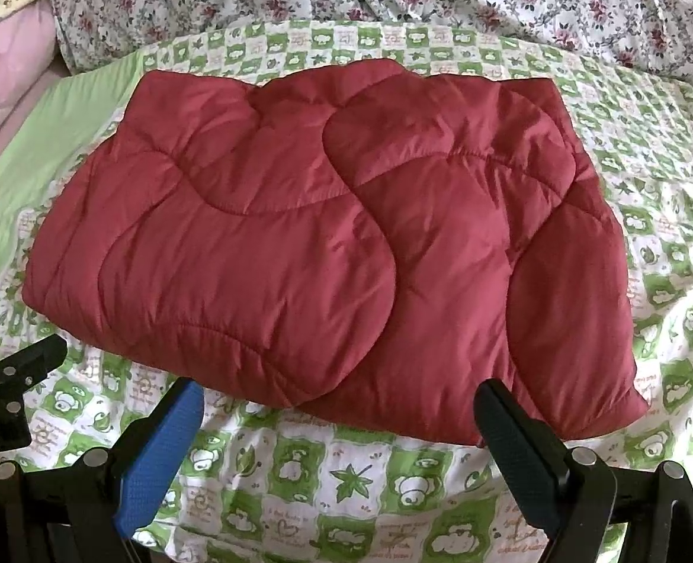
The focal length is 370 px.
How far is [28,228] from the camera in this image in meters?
0.365

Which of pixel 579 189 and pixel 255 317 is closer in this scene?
pixel 255 317

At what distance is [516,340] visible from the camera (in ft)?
0.553

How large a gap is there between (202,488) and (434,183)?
277 millimetres

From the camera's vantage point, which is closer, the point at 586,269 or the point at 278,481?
the point at 586,269

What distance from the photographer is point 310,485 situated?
21.0 centimetres

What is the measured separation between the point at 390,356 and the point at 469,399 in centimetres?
4.5

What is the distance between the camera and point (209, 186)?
0.770 feet

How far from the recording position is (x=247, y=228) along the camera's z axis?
0.680 ft

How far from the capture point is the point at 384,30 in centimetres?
51.4

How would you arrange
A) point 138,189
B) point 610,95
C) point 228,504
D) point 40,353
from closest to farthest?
point 40,353
point 228,504
point 138,189
point 610,95

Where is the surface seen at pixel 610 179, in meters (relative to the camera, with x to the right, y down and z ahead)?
(0.295, -0.112, 0.317)

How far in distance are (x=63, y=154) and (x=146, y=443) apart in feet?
2.203

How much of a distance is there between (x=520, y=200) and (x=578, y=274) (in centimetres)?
6.1

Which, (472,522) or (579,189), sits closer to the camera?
(472,522)

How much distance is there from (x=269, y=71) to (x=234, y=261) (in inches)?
18.86

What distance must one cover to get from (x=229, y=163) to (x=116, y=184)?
11.5 centimetres

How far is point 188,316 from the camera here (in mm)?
192

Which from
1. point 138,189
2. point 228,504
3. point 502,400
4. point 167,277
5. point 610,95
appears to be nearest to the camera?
point 502,400

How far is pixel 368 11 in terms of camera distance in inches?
20.20

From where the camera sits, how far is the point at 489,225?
0.644ft

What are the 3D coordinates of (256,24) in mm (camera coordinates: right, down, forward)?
(-159, -467, 528)

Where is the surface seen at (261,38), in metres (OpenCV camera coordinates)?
(-0.149, -0.436, 0.534)
